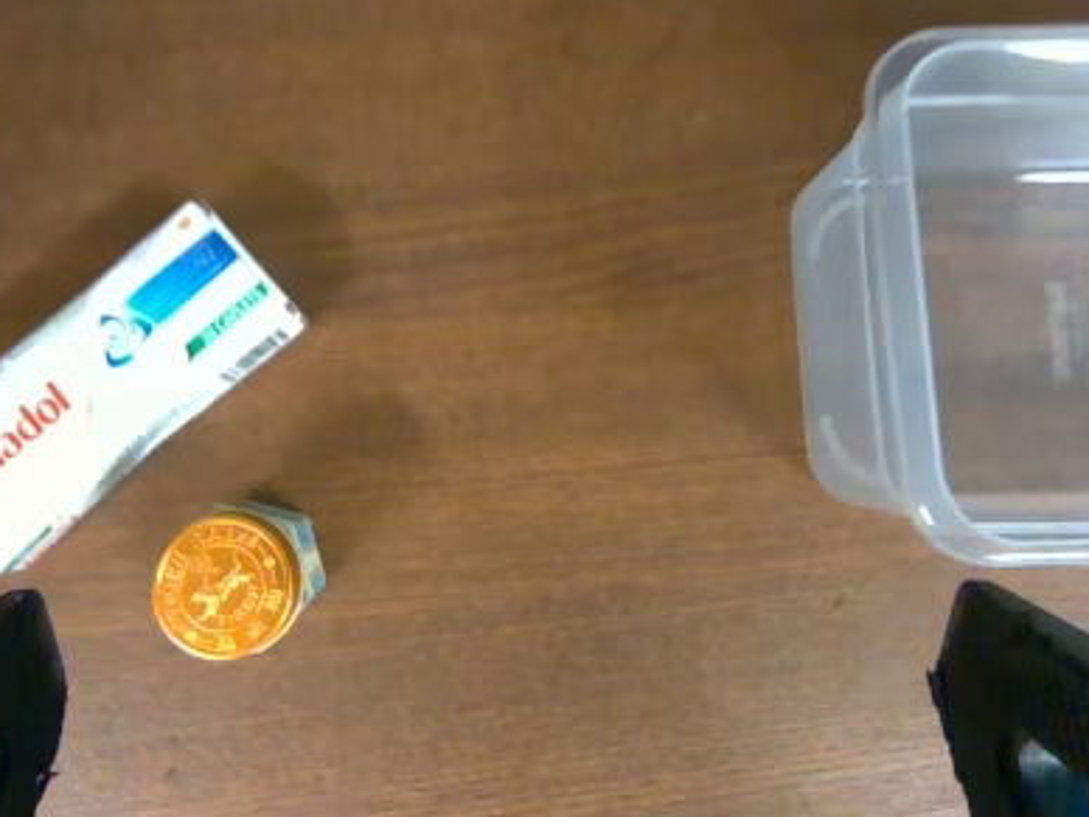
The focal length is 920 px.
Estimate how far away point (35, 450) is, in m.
0.269
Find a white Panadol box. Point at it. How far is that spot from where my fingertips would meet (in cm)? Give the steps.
Where the fingertips would meet: at (499, 636), depth ≈ 9.5 cm
White Panadol box: at (9, 461), depth ≈ 26.9 cm
Ahead = object depth − fingertip depth = 26.9 − 9.5 = 17.4 cm
Right of the fingertips ≈ -14.7 cm
Down from the fingertips ≈ 1.0 cm
Distance = √(ahead² + right² + down²) = √(17.4² + (-14.7)² + 1.0²) = 22.8 cm
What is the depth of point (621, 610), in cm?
30.0
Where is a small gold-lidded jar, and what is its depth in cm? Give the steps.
Location: (239, 574)
Edges: (187, 528), (288, 629)
Size in pixels = √((288 − 187)² + (629 − 528)²) = 143 px
True size ≈ 3.9 cm
Distance = focal length × true size ÷ size in pixels = 920 × 3.9 ÷ 143 = 25.1 cm
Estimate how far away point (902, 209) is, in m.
0.223
